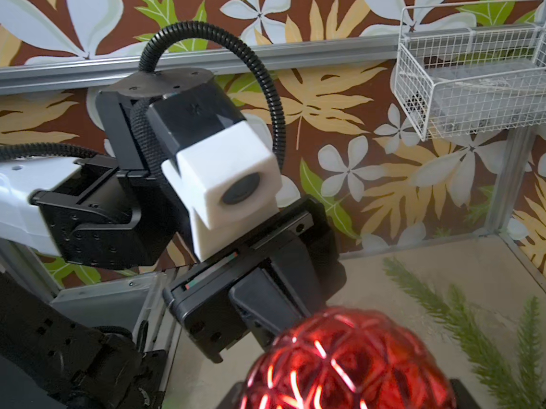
In this picture, how far from the camera is the surface at [392, 402]?
[A] 246 millimeters
[B] 121 millimeters
[C] 60 millimeters
[D] 30 millimeters
[C]
Based on this photo, what's the distance between the surface at [538, 16] and the surface at [119, 110]?
[A] 2538 millimeters
[B] 654 millimeters
[C] 1288 millimeters
[B]
What's the depth to the surface at [355, 329]?
[A] 16 millimeters
[B] 7 millimeters
[C] 71 millimeters
[D] 33 millimeters
[C]
How far do you reckon the surface at [324, 174] is from the surface at [392, 402]?
[A] 132 millimeters
[B] 612 millimeters
[C] 284 millimeters
[B]
Pick the nearer of the surface at [119, 110] and the surface at [538, 16].
[A] the surface at [119, 110]
[B] the surface at [538, 16]
[A]
